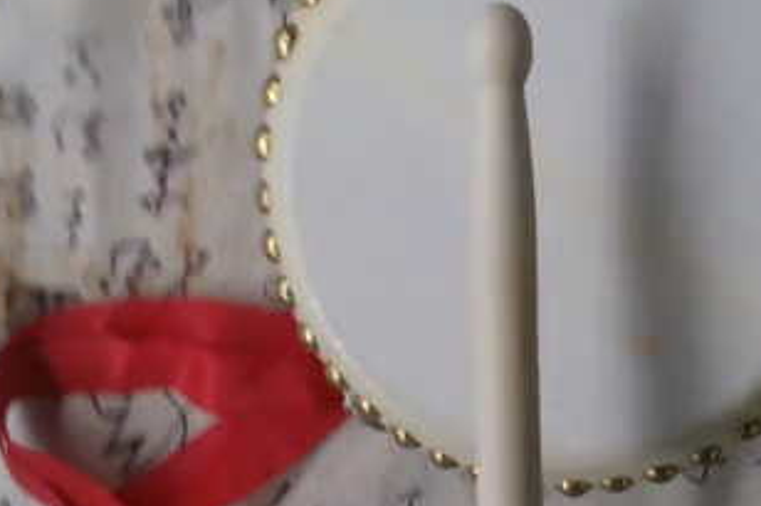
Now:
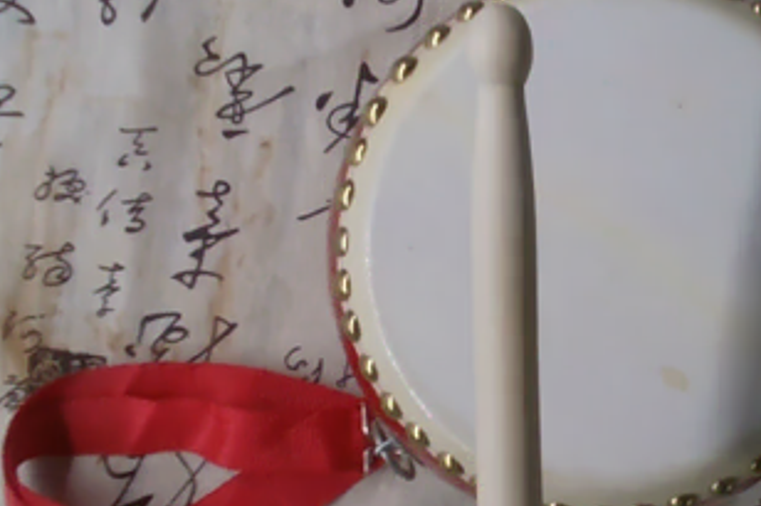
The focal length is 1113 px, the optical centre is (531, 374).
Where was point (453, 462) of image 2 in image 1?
[408, 437]
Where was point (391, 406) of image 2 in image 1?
[336, 377]
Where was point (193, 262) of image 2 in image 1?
[157, 185]
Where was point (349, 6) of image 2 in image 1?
out of view
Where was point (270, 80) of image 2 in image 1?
out of view
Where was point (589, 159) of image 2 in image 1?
[532, 94]
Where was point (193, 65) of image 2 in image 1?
out of view
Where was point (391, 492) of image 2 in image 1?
hidden
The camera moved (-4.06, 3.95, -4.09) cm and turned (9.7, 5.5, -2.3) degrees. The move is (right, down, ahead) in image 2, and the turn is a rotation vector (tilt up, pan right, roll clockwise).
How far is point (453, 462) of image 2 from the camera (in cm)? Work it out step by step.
In image 1: (408, 437)
Lens distortion: small
Corrected for the turn = (408, 437) rotated by (-9.7, -5.5, 2.3) degrees = (287, 625)
Shift in x = 287 - 453 = -166 px
Pixels from centre = 287 - 531 = -244 px
Depth = (focal length * move right - pixels from centre * move ahead) / shift = (1113 * (-4.06) - (-244) * (-4.09)) / (-166) = (-4518.78 - 997.96) / (-166) = -5516.74 / (-166) = 33.2 cm
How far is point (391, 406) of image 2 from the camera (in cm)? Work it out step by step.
In image 1: (336, 377)
Lens distortion: small
Corrected for the turn = (336, 377) rotated by (-9.7, -5.5, 2.3) degrees = (216, 559)
Shift in x = 216 - 391 = -175 px
Pixels from centre = 216 - 531 = -315 px
Depth = (focal length * move right - pixels from centre * move ahead) / shift = (1113 * (-4.06) - (-315) * (-4.09)) / (-175) = (-4518.78 - 1288.35) / (-175) = -5807.13 / (-175) = 33.2 cm
